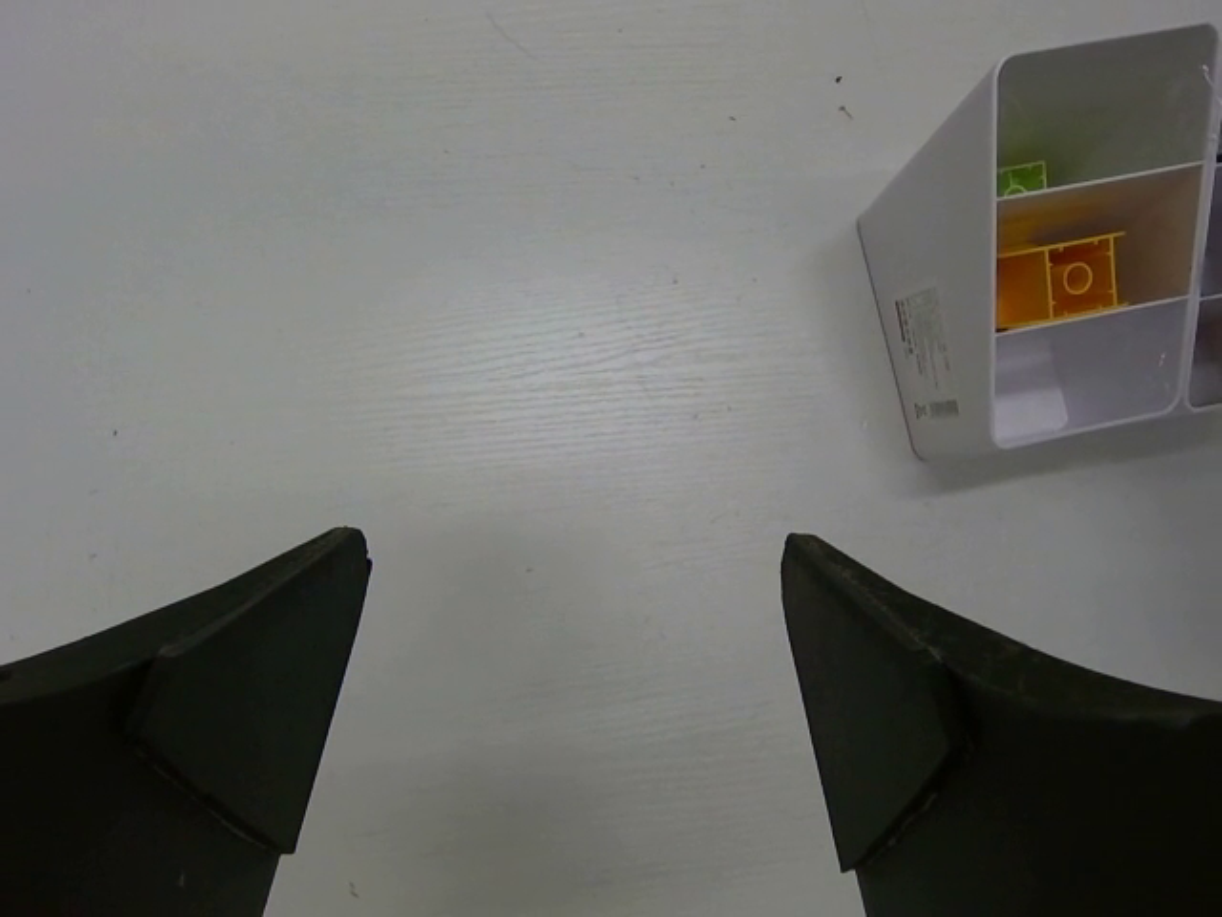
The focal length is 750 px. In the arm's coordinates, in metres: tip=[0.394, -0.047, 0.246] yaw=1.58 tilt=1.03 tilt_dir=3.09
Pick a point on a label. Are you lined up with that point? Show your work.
Label: at (923, 339)
Going straight down, the gripper lands at: (541, 565)
Offset right in the picture: about 0.182 m
Offset up in the picture: about 0.109 m
Picture right, in the arm's axes = (cos(yaw), sin(yaw)) = (cos(1.58), sin(1.58)) = (-0.009, 1.000)
Picture up, in the arm's axes = (-sin(yaw), cos(yaw)) = (-1.000, -0.009)
Move = offset right * picture right + offset up * picture up = 0.182 * (-0.009, 1.000) + 0.109 * (-1.000, -0.009) = (-0.111, 0.181) m
Goal = tip + move = (0.394, -0.047) + (-0.111, 0.181) = (0.283, 0.134) m
Length of the move = sqrt((-0.111)^2 + 0.181^2) = 0.212 m
Lined up (within 0.02 m)? 0.212 >= 0.02, so no
